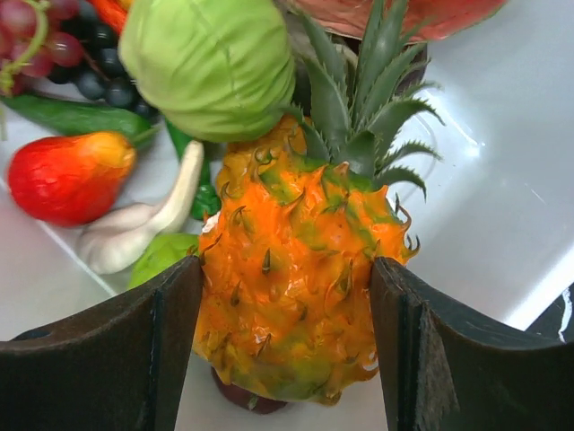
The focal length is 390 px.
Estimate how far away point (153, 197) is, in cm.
27.5
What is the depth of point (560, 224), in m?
0.16
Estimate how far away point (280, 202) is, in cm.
14.0
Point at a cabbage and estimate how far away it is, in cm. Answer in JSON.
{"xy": [204, 48], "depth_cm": 18.4}
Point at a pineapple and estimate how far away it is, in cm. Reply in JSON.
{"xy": [299, 233], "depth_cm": 13.5}
